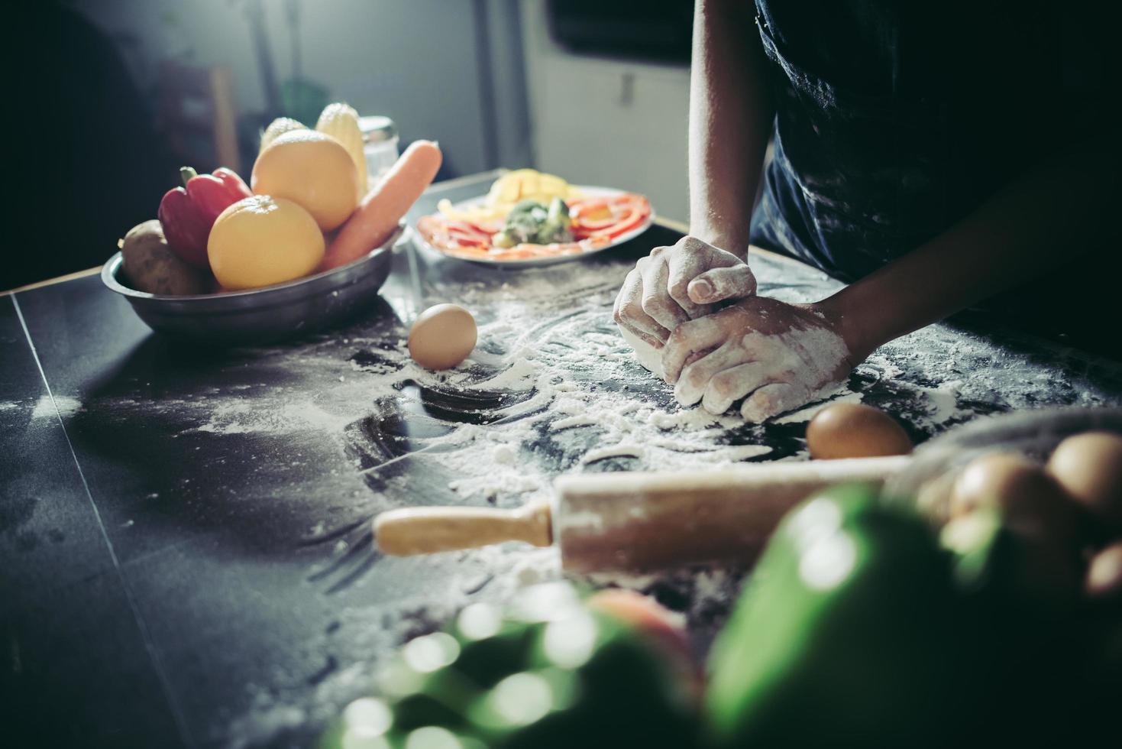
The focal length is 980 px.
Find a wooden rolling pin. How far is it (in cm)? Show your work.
Pixel: (638, 514)
Edge pixels: (378, 541), (903, 465)
Size in pixels = sqrt((903 - 378)^2 + (541 - 465)^2) = 530 px
Physical size ≈ 28.1 cm
Depth = focal length * physical size / size in pixels = 980 * 28.1 / 530 = 52.0 cm
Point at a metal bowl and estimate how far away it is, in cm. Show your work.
Pixel: (260, 302)
Edge pixels: (139, 316), (379, 286)
Size in pixels = sqrt((379 - 139)^2 + (316 - 286)^2) = 242 px
Physical size ≈ 19.0 cm
Depth = focal length * physical size / size in pixels = 980 * 19.0 / 242 = 76.9 cm
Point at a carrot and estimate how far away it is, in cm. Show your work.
Pixel: (385, 205)
Edge pixels: (328, 270), (437, 145)
Size in pixels = sqrt((437 - 328)^2 + (270 - 145)^2) = 166 px
Physical size ≈ 14.1 cm
Depth = focal length * physical size / size in pixels = 980 * 14.1 / 166 = 83.2 cm
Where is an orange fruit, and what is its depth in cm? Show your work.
Pixel: (263, 243)
Edge pixels: (207, 253), (321, 232)
Size in pixels = sqrt((321 - 207)^2 + (253 - 232)^2) = 116 px
Physical size ≈ 8.9 cm
Depth = focal length * physical size / size in pixels = 980 * 8.9 / 116 = 75.2 cm
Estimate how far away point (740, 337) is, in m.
0.661
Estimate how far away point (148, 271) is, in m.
0.770
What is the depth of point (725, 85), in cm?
86.3
